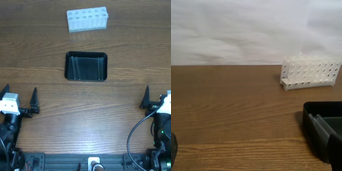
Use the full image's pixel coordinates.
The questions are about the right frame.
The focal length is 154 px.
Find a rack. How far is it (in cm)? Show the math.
Location: (309, 72)
Edge pixels: (281, 74), (339, 67)
Apparent span = √((339 − 281)² + (74 − 67)²) = 58 px
True span ≈ 18.3 cm
Distance from the camera = focal length × true span ÷ apparent span = 154 × 18.3 ÷ 58 = 48.6 cm
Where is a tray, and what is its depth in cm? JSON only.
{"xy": [313, 124], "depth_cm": 29.7}
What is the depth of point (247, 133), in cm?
32.2
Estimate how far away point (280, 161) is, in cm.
26.9
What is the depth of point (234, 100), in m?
0.419
